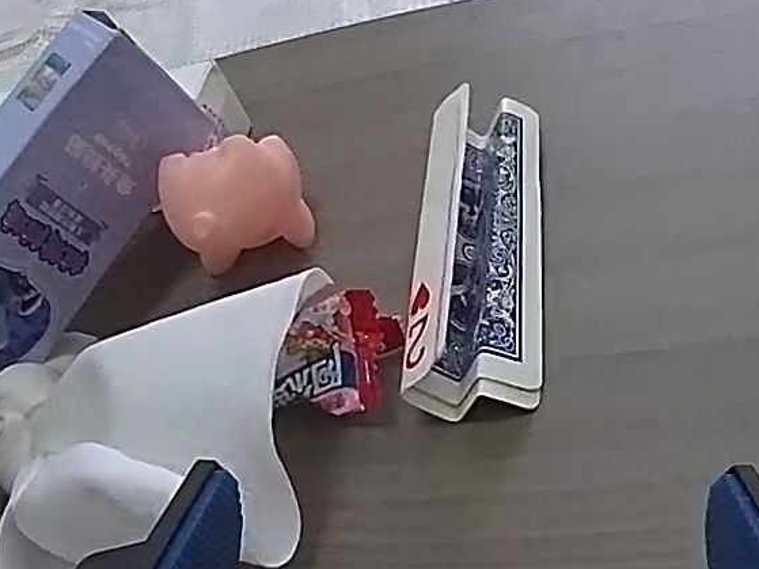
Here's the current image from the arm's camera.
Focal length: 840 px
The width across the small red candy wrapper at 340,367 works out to 2.1 centimeters.
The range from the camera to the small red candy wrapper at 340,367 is 17.8 centimeters.
